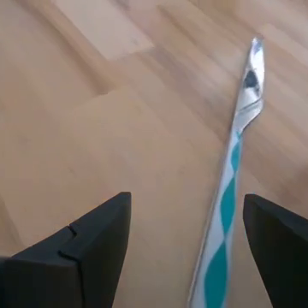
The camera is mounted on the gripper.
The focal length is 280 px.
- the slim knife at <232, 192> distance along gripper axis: 0.03 m
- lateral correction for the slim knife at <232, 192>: right
